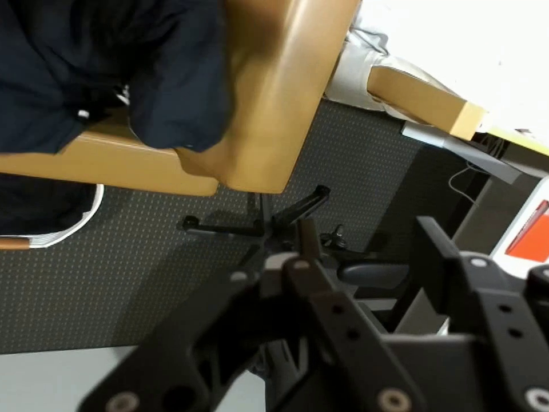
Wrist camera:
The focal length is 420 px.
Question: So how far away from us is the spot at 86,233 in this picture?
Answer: I'd estimate 1.59 m.

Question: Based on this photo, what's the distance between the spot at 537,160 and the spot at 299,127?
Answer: That's roughly 1.20 m.

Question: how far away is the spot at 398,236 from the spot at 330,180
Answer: 0.67 m or so.

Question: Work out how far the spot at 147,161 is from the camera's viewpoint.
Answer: Depth: 0.87 m.

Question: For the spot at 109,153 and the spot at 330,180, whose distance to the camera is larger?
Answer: The farther one is the spot at 330,180.

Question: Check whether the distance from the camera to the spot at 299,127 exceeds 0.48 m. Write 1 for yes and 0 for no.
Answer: 1

